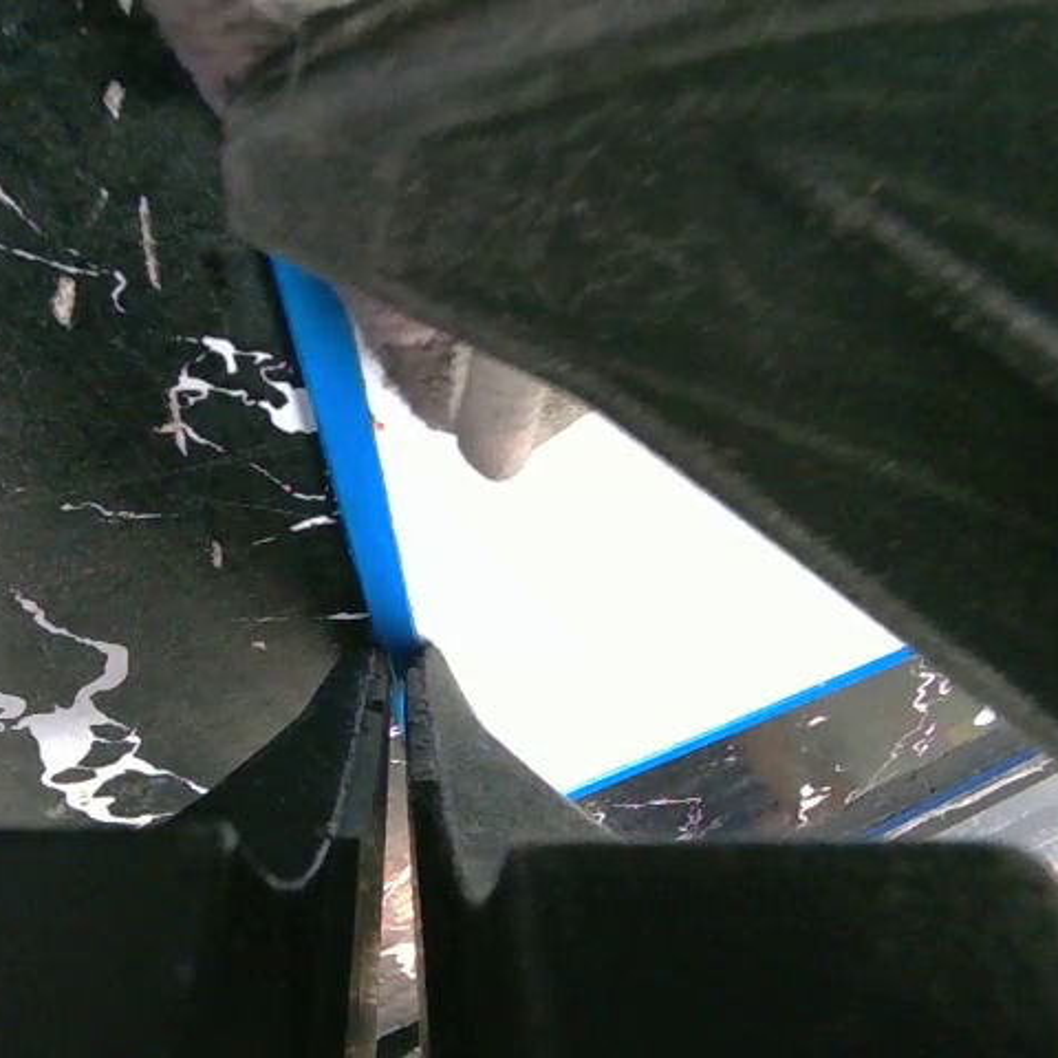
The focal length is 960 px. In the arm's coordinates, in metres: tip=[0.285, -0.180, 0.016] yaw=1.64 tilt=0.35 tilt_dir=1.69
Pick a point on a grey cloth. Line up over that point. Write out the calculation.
Grey cloth: pixel (474, 397)
Going straight down, the gripper lands at: (392, 649)
Gap right in the picture ≈ 0.002 m
Gap up in the picture ≈ 0.066 m
Picture right, in the arm's axes = (cos(yaw), sin(yaw)) = (cos(1.64), sin(1.64)) = (-0.069, 0.998)
Picture up, in the arm's axes = (-sin(yaw), cos(yaw)) = (-0.998, -0.069)
Move = gap right · picture right + gap up · picture up = 0.002 · (-0.069, 0.998) + 0.066 · (-0.998, -0.069) = (-0.066, -0.003) m
Goal = tip + move = (0.285, -0.180) + (-0.066, -0.003) = (0.219, -0.183) m
Length of the move = √((-0.066)² + (-0.003)²) = 0.066 m
Already lined up (within 0.02 m)? 0.066 ≥ 0.02, so no
